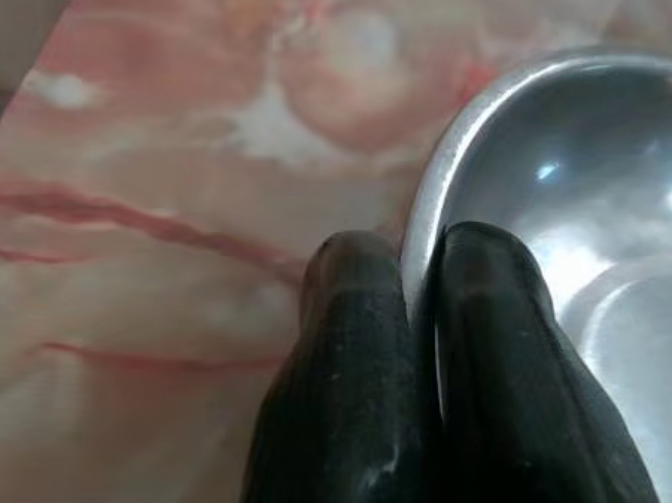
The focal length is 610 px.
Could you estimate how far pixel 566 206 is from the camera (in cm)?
15.1

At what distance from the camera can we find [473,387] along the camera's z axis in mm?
65

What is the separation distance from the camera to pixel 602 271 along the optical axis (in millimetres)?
151

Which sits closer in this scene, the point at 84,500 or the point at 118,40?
the point at 84,500

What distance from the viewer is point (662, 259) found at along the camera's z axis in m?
0.156

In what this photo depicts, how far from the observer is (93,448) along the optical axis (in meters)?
0.118

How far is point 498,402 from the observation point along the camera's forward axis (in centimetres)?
6.2

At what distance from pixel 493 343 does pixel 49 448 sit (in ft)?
0.294

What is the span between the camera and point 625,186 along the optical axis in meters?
0.155

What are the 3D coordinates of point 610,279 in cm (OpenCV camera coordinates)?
(7.0, 0.7, 15.1)

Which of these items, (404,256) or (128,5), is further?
(128,5)

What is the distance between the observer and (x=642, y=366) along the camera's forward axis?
0.461 feet

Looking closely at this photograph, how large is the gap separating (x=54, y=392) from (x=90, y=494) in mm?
22

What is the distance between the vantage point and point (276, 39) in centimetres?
22.1

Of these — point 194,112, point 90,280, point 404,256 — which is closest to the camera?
point 404,256

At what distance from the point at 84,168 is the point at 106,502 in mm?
87

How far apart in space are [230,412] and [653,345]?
0.101 m

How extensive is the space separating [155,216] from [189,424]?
0.057m

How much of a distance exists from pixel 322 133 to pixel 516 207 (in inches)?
2.82

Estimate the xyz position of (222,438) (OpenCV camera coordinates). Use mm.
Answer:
(-22, 37, 124)

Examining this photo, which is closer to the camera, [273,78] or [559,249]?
[559,249]

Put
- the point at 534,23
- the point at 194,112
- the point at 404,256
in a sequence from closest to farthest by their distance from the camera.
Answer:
1. the point at 404,256
2. the point at 194,112
3. the point at 534,23

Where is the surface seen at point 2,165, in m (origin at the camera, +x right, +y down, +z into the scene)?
(-0.084, -0.022, 0.158)
